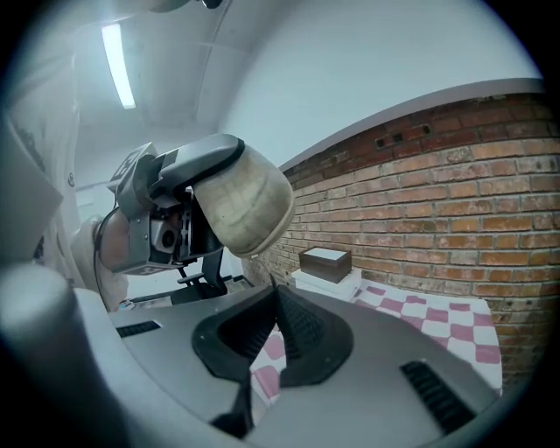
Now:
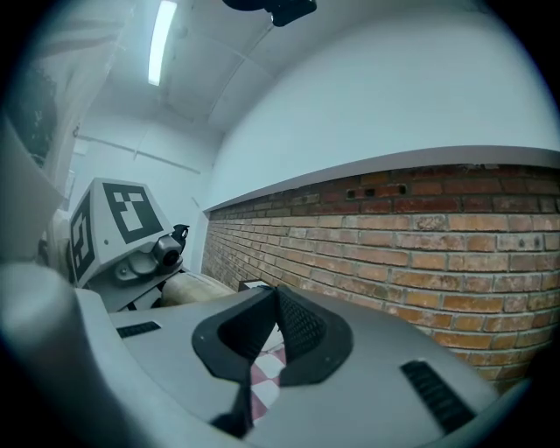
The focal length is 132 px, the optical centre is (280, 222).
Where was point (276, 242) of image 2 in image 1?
[315, 209]
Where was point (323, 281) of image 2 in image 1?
[375, 230]
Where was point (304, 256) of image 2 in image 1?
[350, 213]
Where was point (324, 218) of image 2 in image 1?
[360, 172]
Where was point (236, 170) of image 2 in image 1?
hidden
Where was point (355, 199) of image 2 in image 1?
[386, 146]
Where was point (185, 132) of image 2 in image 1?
[178, 139]
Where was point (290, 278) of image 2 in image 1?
[340, 238]
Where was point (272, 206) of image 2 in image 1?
[300, 177]
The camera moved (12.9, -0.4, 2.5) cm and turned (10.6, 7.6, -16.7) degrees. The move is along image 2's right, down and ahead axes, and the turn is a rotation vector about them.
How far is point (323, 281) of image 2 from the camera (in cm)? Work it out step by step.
In image 1: (375, 230)
Lens distortion: too large to triangulate
Depth ≈ 50.7 cm
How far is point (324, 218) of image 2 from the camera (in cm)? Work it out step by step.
In image 1: (360, 172)
Lens distortion: too large to triangulate
Depth ≈ 57.4 cm
